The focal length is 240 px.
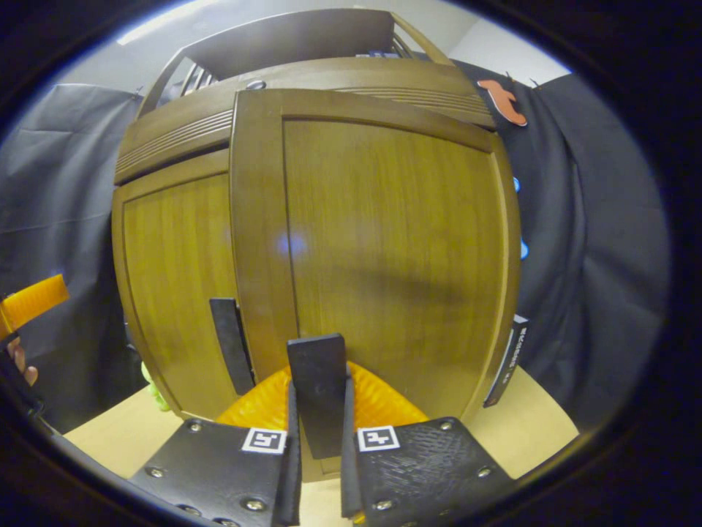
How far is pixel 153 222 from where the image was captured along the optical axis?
227 mm

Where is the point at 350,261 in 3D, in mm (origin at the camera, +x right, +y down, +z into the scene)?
(0, -1, 149)

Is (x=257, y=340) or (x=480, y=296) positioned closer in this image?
(x=257, y=340)

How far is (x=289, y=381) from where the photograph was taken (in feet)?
0.353

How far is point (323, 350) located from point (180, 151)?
31.0cm

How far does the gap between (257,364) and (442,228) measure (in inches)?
6.91

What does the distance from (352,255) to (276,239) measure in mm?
49

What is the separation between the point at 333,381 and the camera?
112 mm

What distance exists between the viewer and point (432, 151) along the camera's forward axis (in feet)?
0.527

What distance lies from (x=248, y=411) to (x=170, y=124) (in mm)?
390

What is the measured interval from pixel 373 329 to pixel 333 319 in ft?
0.104

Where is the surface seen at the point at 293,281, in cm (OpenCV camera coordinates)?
(-3.5, 1.3, 14.0)

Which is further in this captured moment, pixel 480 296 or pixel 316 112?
pixel 480 296

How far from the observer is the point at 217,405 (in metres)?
0.274

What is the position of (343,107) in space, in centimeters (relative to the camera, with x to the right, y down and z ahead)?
(-0.1, -12.7, 13.4)

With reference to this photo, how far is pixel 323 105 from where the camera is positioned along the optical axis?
13.0cm

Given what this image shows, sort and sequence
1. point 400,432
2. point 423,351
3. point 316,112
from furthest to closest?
point 423,351 → point 316,112 → point 400,432

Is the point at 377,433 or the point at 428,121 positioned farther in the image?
the point at 428,121

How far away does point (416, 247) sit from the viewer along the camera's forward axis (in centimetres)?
16.4

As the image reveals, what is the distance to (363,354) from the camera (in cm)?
15.9

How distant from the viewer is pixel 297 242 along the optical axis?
0.138 m

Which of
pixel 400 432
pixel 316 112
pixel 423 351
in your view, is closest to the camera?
pixel 400 432

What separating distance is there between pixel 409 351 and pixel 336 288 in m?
0.090
